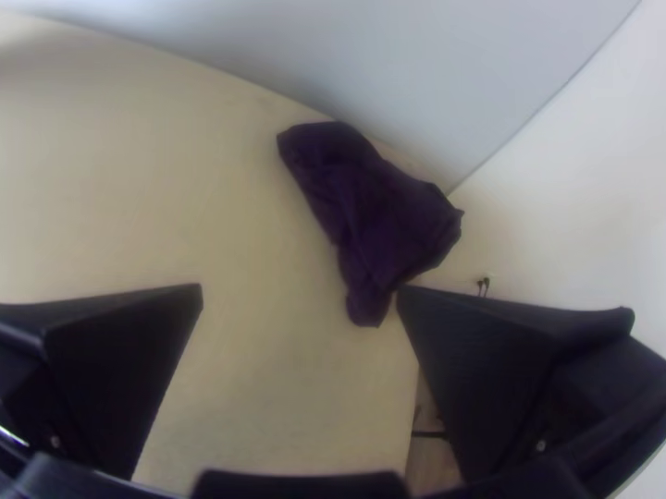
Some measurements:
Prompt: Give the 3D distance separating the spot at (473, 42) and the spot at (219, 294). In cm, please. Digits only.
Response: 67

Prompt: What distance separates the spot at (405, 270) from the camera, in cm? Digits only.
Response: 36

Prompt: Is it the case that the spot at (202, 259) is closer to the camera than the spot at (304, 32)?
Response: Yes.

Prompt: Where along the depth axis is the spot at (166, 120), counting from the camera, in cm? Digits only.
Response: 37

